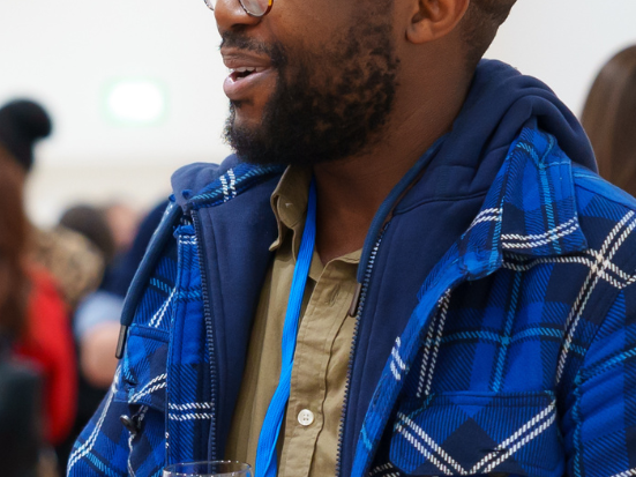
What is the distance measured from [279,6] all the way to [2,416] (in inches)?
95.8

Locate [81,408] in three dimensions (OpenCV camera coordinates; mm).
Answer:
(-662, 477, 4798)

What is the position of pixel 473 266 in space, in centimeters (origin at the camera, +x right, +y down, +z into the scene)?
(12, 2, 141)

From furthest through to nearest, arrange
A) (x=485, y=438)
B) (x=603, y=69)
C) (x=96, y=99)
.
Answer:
1. (x=96, y=99)
2. (x=603, y=69)
3. (x=485, y=438)

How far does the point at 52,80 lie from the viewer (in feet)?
32.4

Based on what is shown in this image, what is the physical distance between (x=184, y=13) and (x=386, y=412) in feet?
29.0

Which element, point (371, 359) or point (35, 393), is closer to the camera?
point (371, 359)

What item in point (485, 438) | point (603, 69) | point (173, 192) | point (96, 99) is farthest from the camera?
point (96, 99)

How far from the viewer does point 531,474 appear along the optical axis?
141 centimetres

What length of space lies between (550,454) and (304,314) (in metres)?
0.28

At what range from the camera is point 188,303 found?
160 centimetres

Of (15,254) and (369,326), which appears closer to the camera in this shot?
(369,326)

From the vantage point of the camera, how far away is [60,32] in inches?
390

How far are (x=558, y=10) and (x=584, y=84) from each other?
15cm

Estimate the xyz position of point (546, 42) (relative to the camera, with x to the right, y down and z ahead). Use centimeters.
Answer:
(43, -37, 344)

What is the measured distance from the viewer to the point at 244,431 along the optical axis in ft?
5.12

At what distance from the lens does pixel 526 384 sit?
4.64ft

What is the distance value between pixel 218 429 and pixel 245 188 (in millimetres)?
246

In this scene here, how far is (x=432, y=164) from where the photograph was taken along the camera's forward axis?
5.00 feet

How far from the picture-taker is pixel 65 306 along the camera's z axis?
16.3ft

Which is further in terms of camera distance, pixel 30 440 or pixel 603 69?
pixel 30 440

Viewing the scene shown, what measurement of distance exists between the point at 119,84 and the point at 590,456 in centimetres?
872

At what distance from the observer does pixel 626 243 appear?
1.44 meters
